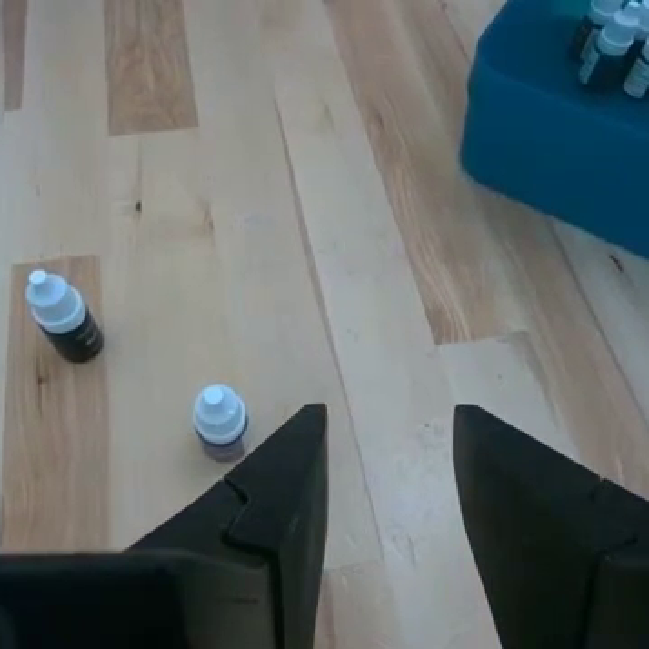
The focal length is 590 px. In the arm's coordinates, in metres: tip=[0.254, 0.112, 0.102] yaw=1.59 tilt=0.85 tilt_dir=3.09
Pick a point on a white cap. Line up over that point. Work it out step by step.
White cap: at (220, 411)
Going straight down, the gripper lands at: (335, 532)
Error right in the picture ≈ -0.041 m
Error up in the picture ≈ 0.031 m
Picture right, in the arm's axes = (cos(yaw), sin(yaw)) = (cos(1.59), sin(1.59)) = (-0.019, 1.000)
Picture up, in the arm's axes = (-sin(yaw), cos(yaw)) = (-1.000, -0.019)
Move = error right · picture right + error up · picture up = -0.041 · (-0.019, 1.000) + 0.031 · (-1.000, -0.019) = (-0.030, -0.042) m
Goal = tip + move = (0.254, 0.112) + (-0.030, -0.042) = (0.224, 0.070) m
Distance to move = √((-0.030)² + (-0.042)²) = 0.052 m
Lined up to begin with (within 0.02 m)? 0.052 ≥ 0.02, so no
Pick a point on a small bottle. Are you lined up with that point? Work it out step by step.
Small bottle: at (60, 311)
Going straight down, the gripper lands at: (335, 532)
Error right in the picture ≈ -0.103 m
Error up in the picture ≈ 0.070 m
Picture right, in the arm's axes = (cos(yaw), sin(yaw)) = (cos(1.59), sin(1.59)) = (-0.019, 1.000)
Picture up, in the arm's axes = (-sin(yaw), cos(yaw)) = (-1.000, -0.019)
Move = error right · picture right + error up · picture up = -0.103 · (-0.019, 1.000) + 0.070 · (-1.000, -0.019) = (-0.068, -0.104) m
Goal = tip + move = (0.254, 0.112) + (-0.068, -0.104) = (0.186, 0.008) m
Distance to move = √((-0.068)² + (-0.104)²) = 0.124 m
Lined up (within 0.02 m)? 0.124 ≥ 0.02, so no
